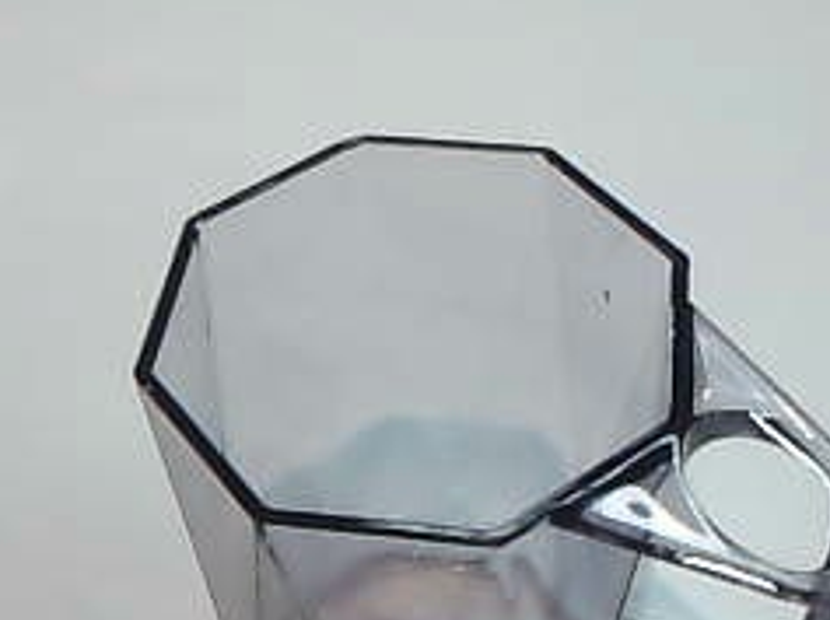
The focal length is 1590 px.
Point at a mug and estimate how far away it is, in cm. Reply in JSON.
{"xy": [439, 376], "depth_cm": 28.2}
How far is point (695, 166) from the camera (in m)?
0.394
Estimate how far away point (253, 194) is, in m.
0.244
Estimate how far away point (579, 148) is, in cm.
40.0
